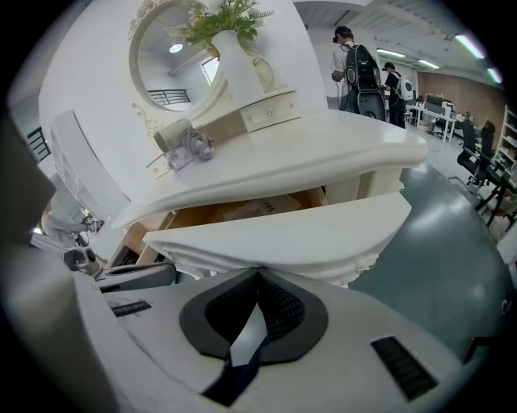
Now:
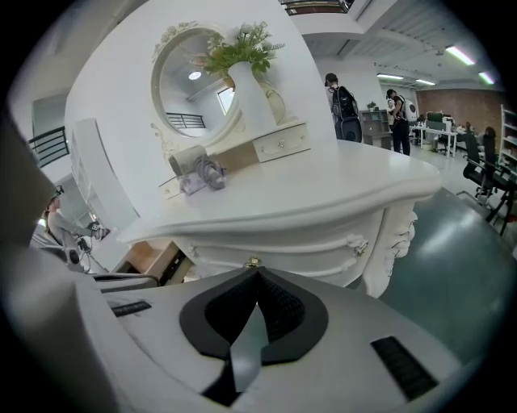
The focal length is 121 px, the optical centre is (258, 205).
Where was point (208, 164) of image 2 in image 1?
[195, 136]
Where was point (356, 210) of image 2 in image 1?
[339, 169]
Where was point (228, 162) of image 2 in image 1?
[215, 135]
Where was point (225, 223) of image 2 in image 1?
[214, 188]
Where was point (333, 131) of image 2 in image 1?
[324, 100]
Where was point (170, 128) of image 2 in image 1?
[152, 105]
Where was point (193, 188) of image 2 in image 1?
[181, 163]
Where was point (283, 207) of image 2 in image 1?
[268, 168]
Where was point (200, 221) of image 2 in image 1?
[190, 190]
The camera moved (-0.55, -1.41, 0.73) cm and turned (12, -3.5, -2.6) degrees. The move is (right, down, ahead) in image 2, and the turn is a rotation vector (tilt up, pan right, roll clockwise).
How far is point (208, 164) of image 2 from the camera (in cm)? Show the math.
Match in image 1: (195, 136)
Lens distortion: too large to triangulate
Estimated depth ≈ 30.1 cm
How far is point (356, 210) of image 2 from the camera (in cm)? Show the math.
Match in image 1: (339, 169)
Lens distortion: too large to triangulate
Estimated depth ≈ 9.4 cm
